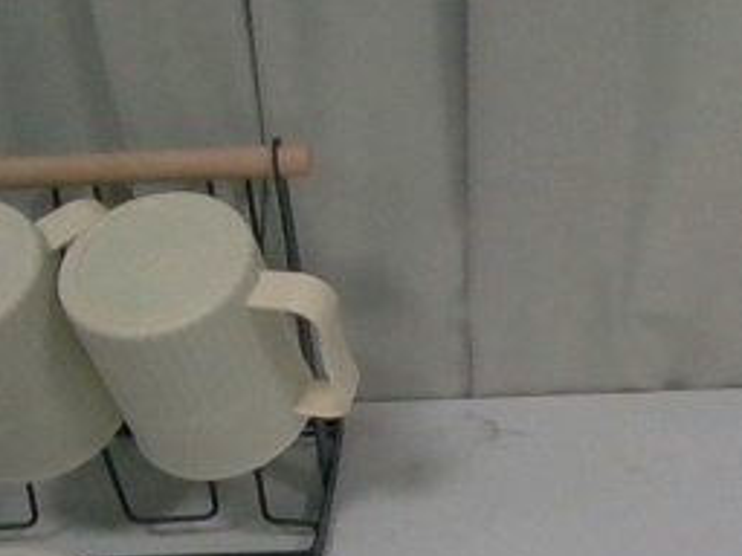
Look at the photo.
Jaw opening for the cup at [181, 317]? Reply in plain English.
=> 79 millimeters, roughly.
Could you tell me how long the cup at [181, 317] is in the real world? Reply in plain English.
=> I'd put the cup at [181, 317] at 115 millimeters.
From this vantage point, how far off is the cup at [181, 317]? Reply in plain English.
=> Depth: 418 millimeters.
